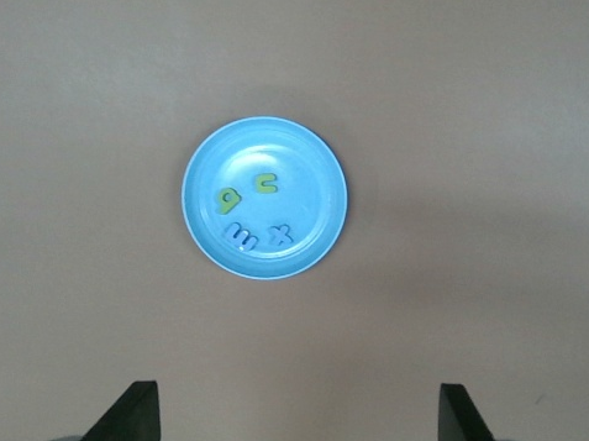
As the crow flies, the point at (x=329, y=383) to the blue plate near (x=300, y=164) is 301 millimeters.
As far as I can tell, the blue plate near (x=300, y=164) is 598 millimeters from the camera.
Between the point at (x=410, y=66) and the point at (x=371, y=356), the distance is 382 millimeters.
The estimated depth of the point at (x=371, y=356) from the camera is 644 millimeters.
The point at (x=588, y=298) lies at roughly 627 millimeters from the camera.
The point at (x=329, y=383) appears at a camera distance of 651 millimeters.
Looking through the camera, the point at (x=410, y=66) is about 582 millimeters away.
The point at (x=573, y=405) appears at a camera distance of 654 millimeters.
